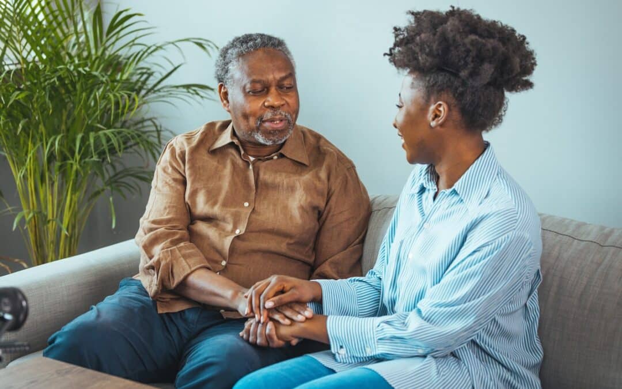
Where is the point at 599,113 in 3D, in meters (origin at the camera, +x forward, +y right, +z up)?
(1.95, 0.80, 0.23)

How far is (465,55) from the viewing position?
4.74 feet

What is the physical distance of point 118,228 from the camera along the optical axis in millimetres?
3363

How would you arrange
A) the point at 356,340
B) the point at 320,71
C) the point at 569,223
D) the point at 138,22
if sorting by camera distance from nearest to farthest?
the point at 356,340, the point at 569,223, the point at 320,71, the point at 138,22

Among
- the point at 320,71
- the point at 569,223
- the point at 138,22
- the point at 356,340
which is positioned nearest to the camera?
the point at 356,340

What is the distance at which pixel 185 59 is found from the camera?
295 centimetres

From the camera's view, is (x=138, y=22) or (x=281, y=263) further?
(x=138, y=22)

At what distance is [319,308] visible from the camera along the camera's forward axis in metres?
1.73

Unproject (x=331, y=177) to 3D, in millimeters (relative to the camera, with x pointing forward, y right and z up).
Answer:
(2062, 60, 49)

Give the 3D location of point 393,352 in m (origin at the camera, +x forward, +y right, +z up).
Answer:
(1.47, 0.17, -0.33)

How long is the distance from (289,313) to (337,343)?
0.54 ft

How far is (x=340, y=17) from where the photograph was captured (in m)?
2.44

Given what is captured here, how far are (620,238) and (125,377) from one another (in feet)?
4.17

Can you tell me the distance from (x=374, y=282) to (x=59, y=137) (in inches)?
51.8

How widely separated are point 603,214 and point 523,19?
608mm

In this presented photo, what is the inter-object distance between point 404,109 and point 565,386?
74cm

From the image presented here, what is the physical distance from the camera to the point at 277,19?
2.61m

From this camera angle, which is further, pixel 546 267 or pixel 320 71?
pixel 320 71

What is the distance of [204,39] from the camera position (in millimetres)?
2711

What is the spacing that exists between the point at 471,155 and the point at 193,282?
0.82 meters

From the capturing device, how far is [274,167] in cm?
208

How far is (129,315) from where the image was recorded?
6.16 ft
